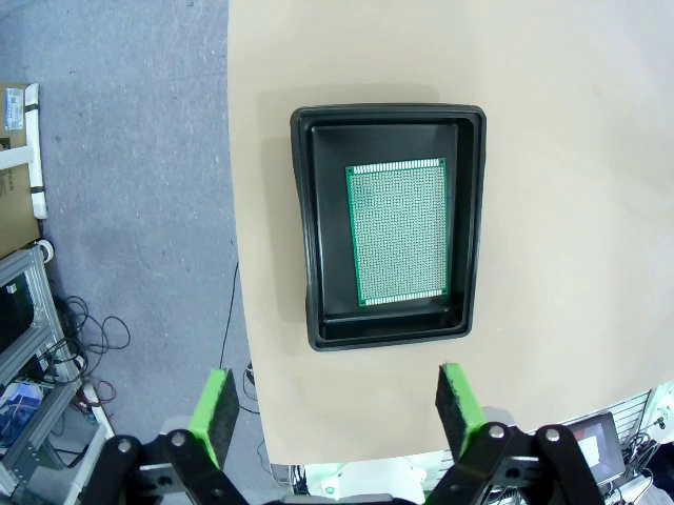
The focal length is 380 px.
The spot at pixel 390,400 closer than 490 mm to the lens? Yes
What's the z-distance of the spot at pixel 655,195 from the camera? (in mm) 317
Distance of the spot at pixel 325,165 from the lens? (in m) 0.279
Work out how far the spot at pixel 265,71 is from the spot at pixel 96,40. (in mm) 1133
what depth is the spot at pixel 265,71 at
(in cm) 25.5
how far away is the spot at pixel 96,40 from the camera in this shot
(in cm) 90.7
